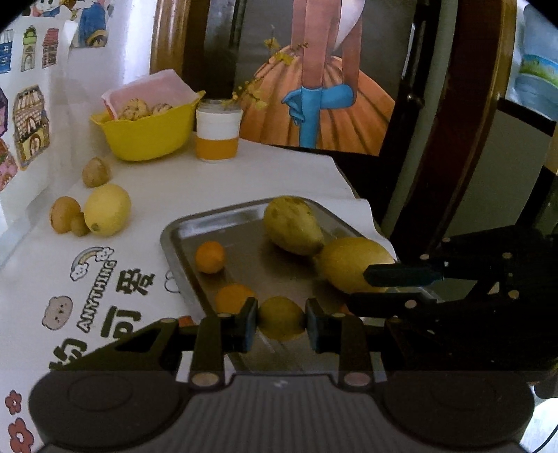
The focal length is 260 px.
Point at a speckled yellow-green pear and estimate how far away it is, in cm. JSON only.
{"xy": [291, 225], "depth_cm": 24.5}
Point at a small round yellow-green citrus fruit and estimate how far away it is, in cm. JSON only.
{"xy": [281, 318], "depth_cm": 13.4}
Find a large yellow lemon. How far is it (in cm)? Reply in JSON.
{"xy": [352, 263], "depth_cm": 20.5}
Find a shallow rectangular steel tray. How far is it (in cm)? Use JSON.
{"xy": [181, 227], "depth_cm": 26.4}
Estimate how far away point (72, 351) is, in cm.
13.8
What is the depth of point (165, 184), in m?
0.353
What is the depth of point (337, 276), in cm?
21.1
